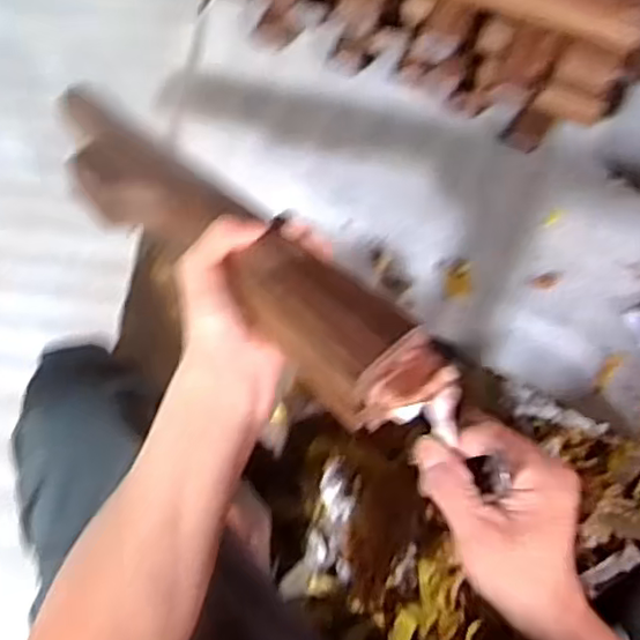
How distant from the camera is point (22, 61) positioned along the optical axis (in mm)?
958

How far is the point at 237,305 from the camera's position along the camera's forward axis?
46.2 cm

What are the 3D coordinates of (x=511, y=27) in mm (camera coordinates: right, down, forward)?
(206, -319, 775)

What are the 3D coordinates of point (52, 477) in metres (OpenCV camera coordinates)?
(-0.183, 0.107, 0.483)

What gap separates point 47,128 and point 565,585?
2.643ft

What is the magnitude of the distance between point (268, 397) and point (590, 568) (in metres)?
0.642

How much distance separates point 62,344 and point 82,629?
8.76 inches

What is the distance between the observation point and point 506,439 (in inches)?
16.81

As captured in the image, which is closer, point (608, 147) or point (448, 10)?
point (448, 10)

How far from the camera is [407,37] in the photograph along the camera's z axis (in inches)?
32.80

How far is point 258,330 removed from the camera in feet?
1.508

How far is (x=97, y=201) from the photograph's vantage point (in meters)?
0.575

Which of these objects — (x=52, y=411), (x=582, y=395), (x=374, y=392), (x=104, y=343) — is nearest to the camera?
(x=374, y=392)

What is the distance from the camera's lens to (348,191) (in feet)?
2.917

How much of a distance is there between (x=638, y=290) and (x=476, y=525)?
567mm

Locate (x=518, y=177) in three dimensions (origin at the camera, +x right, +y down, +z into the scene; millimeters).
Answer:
(247, -183, 920)

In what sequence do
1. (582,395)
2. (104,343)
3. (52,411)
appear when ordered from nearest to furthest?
1. (52,411)
2. (104,343)
3. (582,395)

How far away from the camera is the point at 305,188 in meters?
0.900

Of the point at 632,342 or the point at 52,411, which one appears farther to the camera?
the point at 632,342

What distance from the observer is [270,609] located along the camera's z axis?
1.809ft

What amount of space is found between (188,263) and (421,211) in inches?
18.68

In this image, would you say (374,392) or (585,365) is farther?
(585,365)

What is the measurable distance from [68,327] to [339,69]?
1.601 feet
